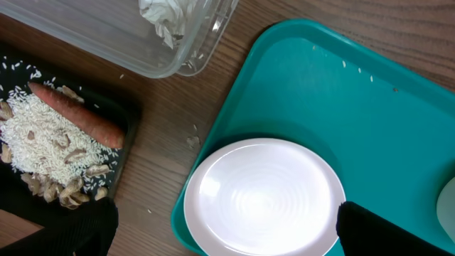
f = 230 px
To reach the carrot from the image centre, should the gripper move towards or away from the image's left edge?
[1] away from
[2] towards
[2]
Suppose a toy car drives from the carrot straight to the photo's right side. Does it have to cross the middle of the photo?
[1] yes
[2] no
[1]
